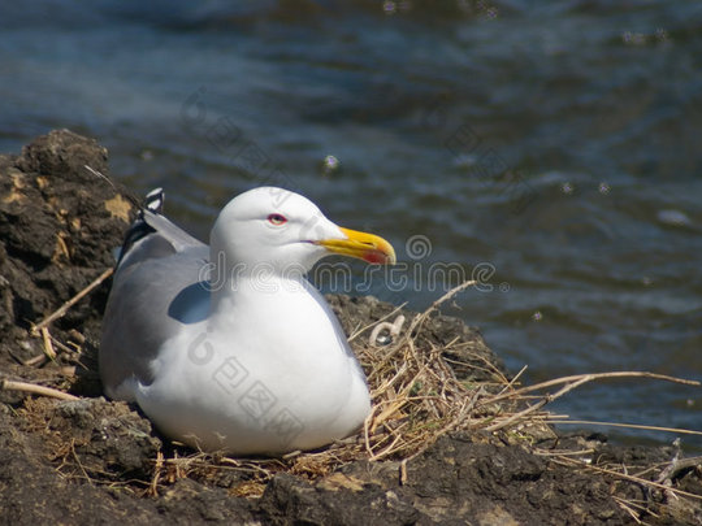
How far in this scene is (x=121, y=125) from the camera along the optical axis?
915 inches

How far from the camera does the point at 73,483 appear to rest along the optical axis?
8.64 meters

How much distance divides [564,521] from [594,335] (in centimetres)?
977

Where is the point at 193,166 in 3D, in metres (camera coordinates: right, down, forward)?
(-1.69, -1.03, 22.44)

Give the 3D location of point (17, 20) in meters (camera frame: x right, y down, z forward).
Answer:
(-4.42, -3.23, 27.90)

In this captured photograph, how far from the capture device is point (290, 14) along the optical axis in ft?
94.8

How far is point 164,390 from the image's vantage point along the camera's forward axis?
9251 millimetres

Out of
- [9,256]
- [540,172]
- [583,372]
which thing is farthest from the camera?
[540,172]

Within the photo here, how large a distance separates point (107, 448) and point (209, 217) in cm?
1192

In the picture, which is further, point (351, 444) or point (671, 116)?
point (671, 116)

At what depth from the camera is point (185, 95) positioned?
25.0 m

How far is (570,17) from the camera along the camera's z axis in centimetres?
2920

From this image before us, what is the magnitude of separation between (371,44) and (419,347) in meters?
16.2

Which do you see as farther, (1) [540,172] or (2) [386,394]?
(1) [540,172]

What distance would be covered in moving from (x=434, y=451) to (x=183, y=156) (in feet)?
44.8

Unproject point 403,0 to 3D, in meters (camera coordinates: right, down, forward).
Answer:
(0.74, -3.71, 29.66)

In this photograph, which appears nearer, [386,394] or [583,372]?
[386,394]

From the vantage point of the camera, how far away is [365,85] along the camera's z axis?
85.6 feet

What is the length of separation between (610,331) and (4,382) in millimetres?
9870

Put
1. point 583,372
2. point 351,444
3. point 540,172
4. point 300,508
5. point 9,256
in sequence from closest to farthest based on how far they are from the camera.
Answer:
point 300,508 → point 351,444 → point 9,256 → point 583,372 → point 540,172

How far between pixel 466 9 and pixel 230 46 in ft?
12.2

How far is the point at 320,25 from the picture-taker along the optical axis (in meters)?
28.8

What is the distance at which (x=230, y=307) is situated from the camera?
9.37m
